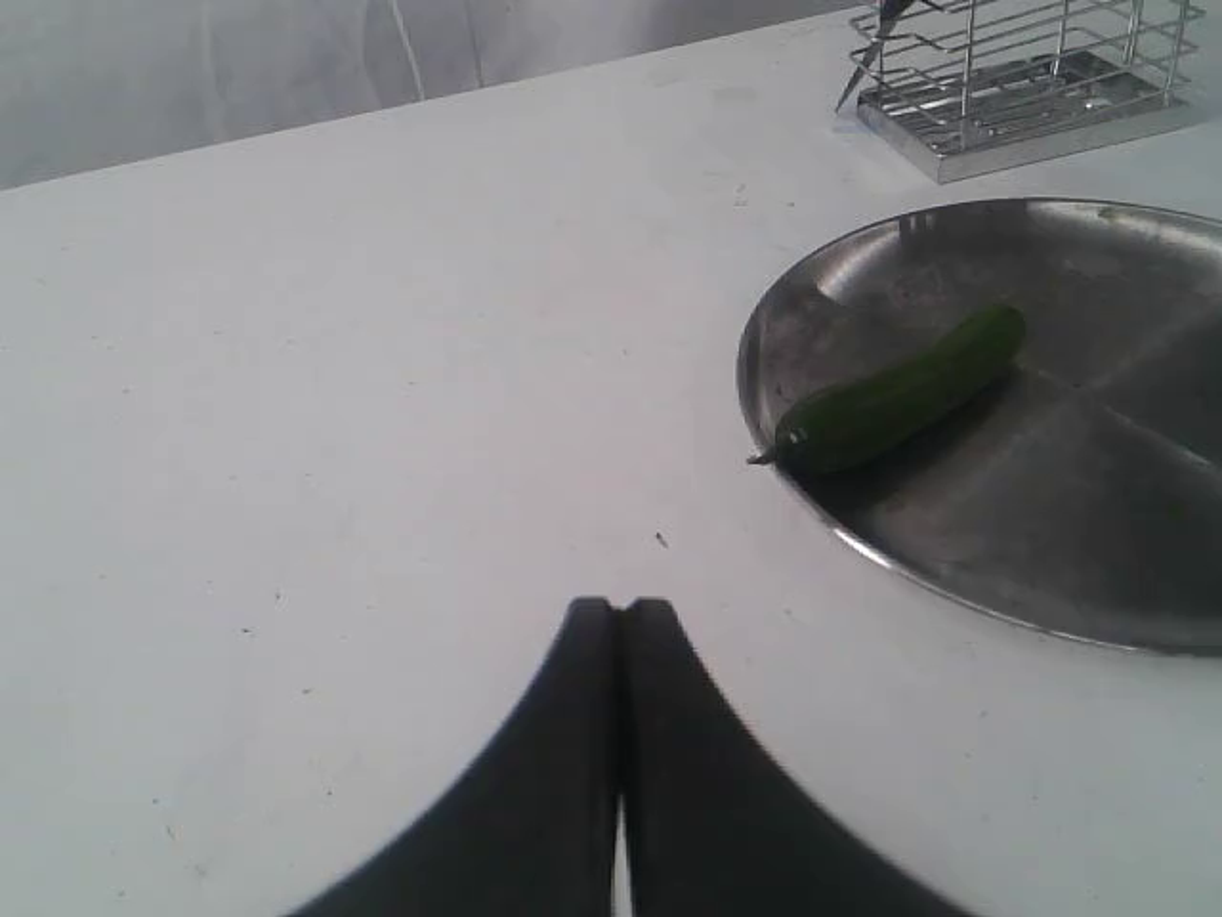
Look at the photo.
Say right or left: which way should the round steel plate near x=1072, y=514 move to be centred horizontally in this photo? left
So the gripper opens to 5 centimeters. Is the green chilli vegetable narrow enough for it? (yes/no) yes
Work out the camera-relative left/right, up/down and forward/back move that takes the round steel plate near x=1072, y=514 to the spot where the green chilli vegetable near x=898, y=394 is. left 4.9 centimeters, up 4.0 centimeters and forward 2.1 centimeters
